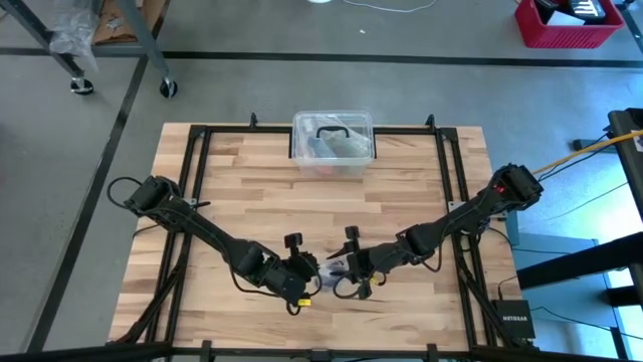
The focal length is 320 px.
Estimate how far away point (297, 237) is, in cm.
82.3
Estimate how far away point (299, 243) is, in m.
0.819
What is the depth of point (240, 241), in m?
0.689
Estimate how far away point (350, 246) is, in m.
0.820
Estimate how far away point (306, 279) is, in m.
0.814
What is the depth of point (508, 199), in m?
0.723
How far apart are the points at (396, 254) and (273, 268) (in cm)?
27.1
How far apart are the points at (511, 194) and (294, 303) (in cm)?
56.5
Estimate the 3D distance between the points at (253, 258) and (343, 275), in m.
0.256
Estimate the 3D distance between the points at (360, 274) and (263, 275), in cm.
22.0
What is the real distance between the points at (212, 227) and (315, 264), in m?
0.260
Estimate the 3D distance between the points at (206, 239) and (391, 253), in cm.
39.4
